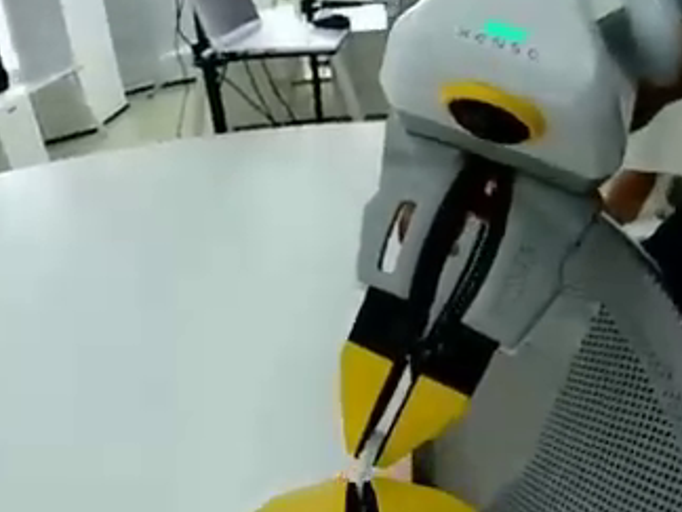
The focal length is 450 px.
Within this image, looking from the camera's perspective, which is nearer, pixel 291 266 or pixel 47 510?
pixel 47 510

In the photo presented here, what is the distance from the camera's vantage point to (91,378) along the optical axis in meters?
0.359

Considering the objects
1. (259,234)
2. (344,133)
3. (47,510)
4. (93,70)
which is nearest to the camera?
(47,510)

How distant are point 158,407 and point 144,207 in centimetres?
37.6

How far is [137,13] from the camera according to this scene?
3.980m

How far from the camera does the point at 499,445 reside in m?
0.272

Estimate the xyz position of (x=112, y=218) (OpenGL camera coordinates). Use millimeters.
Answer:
(-342, 59, -606)

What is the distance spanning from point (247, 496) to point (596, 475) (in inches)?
8.58

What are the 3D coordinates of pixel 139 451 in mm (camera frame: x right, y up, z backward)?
(-156, -149, -295)

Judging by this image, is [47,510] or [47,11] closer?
[47,510]

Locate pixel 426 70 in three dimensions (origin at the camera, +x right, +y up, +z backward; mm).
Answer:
(20, 44, -98)

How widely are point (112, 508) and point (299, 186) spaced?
0.464 meters

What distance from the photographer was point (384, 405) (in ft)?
0.502

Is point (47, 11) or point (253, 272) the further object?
point (47, 11)

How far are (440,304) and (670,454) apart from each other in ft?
0.410

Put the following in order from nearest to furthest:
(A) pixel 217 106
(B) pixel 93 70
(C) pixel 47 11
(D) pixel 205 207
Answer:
1. (D) pixel 205 207
2. (A) pixel 217 106
3. (C) pixel 47 11
4. (B) pixel 93 70

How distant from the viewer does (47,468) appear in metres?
0.279

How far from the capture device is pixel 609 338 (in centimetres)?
19.9

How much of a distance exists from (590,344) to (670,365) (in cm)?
6.4

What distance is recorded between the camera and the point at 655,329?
0.163 meters

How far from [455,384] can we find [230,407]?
234 millimetres

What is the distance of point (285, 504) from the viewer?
0.311 feet

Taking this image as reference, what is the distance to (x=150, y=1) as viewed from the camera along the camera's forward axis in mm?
3914
